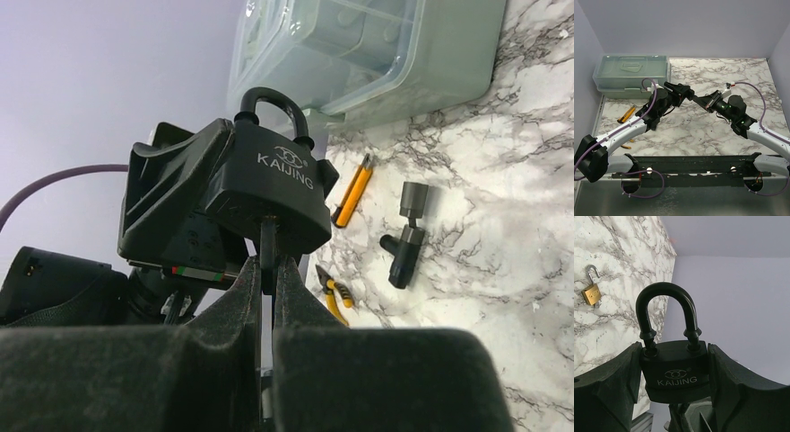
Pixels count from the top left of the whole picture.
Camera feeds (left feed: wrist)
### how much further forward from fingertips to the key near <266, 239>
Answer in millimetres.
Around 7 mm.

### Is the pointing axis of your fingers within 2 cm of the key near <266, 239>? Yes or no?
Yes.

